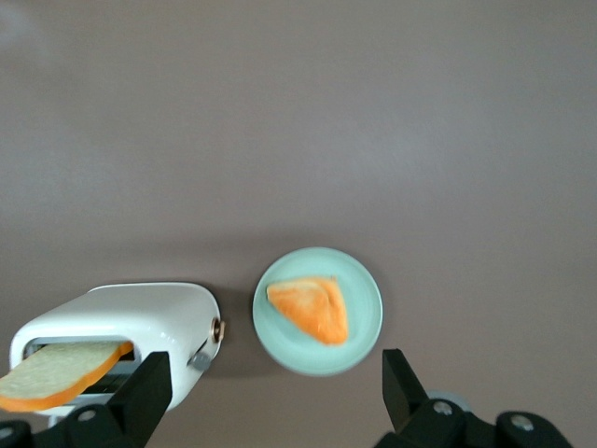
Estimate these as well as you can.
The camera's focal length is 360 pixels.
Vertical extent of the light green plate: 2.1cm
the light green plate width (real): 20.1cm
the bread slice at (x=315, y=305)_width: 9.5cm
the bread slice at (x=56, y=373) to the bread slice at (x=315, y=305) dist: 32.4cm
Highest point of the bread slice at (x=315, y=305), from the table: 4.7cm
